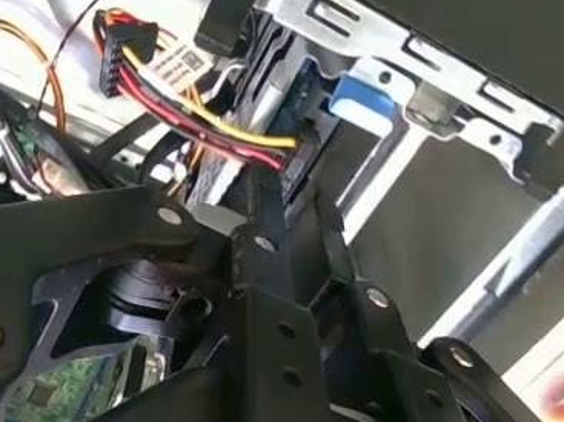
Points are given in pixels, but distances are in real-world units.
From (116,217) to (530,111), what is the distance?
0.104 metres

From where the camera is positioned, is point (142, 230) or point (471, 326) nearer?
point (142, 230)

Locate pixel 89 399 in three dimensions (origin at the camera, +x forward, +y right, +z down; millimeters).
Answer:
(387, -126, 124)

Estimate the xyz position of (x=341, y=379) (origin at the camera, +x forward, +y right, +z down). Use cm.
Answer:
(11.1, 1.1, 3.1)

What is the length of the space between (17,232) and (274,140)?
0.092 m

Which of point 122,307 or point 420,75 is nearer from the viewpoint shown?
point 122,307

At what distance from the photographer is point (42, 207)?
9.4 cm

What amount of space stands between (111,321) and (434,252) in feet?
0.565

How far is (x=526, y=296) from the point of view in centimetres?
17.5

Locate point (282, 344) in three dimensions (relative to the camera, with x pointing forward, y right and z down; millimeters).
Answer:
(86, 0, 19)

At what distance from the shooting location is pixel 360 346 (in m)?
0.109

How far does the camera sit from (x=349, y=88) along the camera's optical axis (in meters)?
0.159

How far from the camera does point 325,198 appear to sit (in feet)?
0.529

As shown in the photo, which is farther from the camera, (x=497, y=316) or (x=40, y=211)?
(x=497, y=316)

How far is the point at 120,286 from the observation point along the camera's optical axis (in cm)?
10.6

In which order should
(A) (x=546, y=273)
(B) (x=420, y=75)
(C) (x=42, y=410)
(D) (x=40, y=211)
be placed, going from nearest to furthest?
1. (D) (x=40, y=211)
2. (B) (x=420, y=75)
3. (A) (x=546, y=273)
4. (C) (x=42, y=410)

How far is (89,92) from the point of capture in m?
0.319

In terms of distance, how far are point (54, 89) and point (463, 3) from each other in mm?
213

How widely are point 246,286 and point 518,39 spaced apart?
0.084 metres

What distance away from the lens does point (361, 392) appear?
10.3 centimetres

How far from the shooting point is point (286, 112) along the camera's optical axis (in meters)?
0.176

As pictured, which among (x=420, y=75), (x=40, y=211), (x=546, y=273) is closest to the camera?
(x=40, y=211)
